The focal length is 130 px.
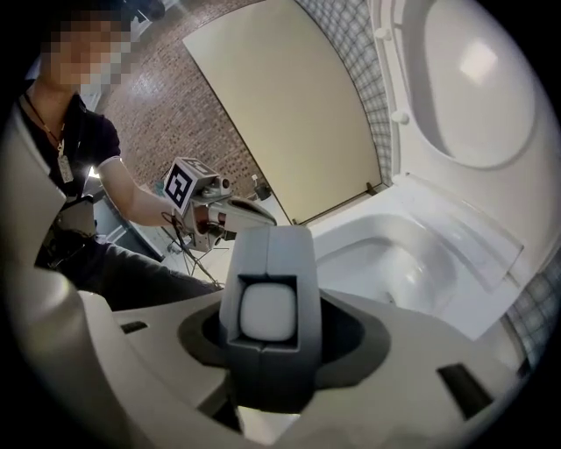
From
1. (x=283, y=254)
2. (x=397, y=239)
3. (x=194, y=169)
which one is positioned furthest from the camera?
(x=397, y=239)

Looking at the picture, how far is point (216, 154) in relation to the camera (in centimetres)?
221.7

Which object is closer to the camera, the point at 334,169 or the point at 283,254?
the point at 283,254

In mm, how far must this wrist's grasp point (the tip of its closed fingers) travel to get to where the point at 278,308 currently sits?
48

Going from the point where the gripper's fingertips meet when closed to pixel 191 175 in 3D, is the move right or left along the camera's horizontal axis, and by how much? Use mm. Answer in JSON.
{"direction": "left", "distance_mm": 121}

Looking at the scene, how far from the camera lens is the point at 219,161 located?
2293mm

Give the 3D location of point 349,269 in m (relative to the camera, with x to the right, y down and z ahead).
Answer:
(0.209, 0.142, 0.371)

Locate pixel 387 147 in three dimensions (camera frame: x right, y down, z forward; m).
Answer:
(0.680, -0.490, 0.650)

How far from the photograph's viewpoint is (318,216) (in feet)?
3.63

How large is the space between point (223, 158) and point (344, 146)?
2243 millimetres

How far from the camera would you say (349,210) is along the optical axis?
1.095ft

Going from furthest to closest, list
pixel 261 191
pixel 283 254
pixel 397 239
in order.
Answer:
pixel 261 191
pixel 397 239
pixel 283 254

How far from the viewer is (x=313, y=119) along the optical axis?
2.403 feet

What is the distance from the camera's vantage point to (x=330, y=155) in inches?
33.83

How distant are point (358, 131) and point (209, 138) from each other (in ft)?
8.18

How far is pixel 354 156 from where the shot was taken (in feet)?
2.78

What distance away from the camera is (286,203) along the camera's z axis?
3.470 ft

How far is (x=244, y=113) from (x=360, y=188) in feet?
3.39

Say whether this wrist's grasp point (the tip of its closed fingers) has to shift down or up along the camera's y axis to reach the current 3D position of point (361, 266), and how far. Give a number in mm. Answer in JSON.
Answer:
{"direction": "down", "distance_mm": 77}

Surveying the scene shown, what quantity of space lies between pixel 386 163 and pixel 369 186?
23.2 cm

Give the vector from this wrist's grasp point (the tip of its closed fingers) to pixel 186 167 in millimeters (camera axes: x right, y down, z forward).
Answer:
(-133, -136, 55)

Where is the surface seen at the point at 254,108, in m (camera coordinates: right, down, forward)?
(-0.175, -0.748, 0.688)

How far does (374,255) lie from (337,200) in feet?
2.54

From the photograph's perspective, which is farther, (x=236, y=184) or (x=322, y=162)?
(x=236, y=184)

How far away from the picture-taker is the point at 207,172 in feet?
0.65

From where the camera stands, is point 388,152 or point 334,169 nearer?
point 388,152
